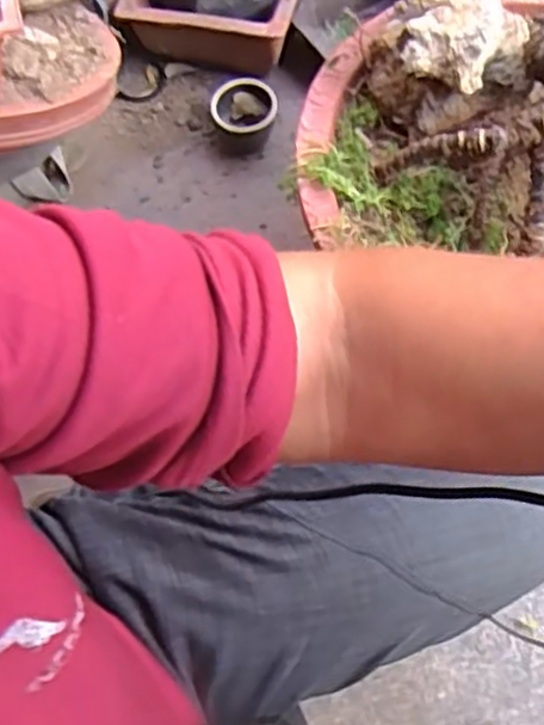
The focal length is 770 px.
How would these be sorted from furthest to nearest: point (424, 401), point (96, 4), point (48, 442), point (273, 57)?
point (273, 57)
point (96, 4)
point (424, 401)
point (48, 442)

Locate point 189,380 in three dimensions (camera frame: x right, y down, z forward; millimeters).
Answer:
(-27, 5, 260)

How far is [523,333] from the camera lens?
273 millimetres

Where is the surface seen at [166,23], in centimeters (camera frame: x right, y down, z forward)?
(-14.0, -45.0, 98.5)

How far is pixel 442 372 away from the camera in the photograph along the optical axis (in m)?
0.28

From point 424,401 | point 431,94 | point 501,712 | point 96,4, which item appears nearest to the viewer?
point 424,401

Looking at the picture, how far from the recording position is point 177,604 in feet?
1.67

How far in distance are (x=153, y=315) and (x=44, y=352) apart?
1.41 inches

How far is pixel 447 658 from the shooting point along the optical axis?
80.0 centimetres

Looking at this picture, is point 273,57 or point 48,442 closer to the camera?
point 48,442

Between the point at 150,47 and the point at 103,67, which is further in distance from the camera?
the point at 150,47

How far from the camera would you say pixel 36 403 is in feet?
0.80

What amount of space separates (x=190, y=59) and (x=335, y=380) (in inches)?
34.88

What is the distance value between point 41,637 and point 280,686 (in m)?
0.32

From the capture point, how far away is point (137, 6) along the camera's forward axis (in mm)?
1000

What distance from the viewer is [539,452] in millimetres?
296

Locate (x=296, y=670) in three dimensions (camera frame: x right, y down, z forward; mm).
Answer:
(18, 200, 539)

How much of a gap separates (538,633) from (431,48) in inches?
22.77

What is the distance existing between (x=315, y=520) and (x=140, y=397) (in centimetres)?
28.7

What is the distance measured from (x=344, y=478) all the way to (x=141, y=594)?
14.8 cm

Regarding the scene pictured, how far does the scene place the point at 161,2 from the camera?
3.286 feet

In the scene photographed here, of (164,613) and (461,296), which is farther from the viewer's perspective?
(164,613)

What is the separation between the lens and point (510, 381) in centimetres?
27.9
